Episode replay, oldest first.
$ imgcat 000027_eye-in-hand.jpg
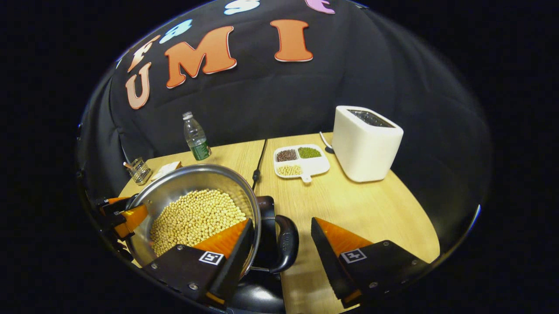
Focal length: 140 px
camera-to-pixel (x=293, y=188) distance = 346 mm
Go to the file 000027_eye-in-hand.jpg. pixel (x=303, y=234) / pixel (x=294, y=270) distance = 85 mm
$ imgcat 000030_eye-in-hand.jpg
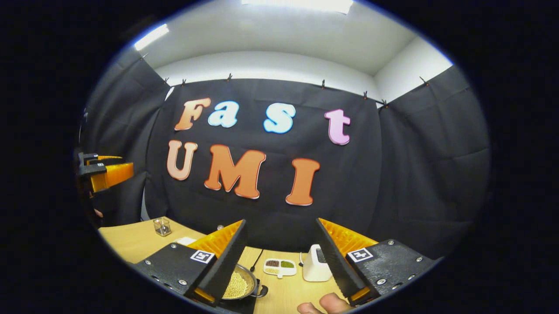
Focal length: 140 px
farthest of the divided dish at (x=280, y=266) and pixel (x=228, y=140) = Pixel (x=228, y=140)
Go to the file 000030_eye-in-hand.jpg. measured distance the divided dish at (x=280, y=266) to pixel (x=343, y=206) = 518 mm
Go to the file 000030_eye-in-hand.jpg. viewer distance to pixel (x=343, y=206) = 752 mm
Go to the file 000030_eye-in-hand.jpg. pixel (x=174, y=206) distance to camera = 834 mm
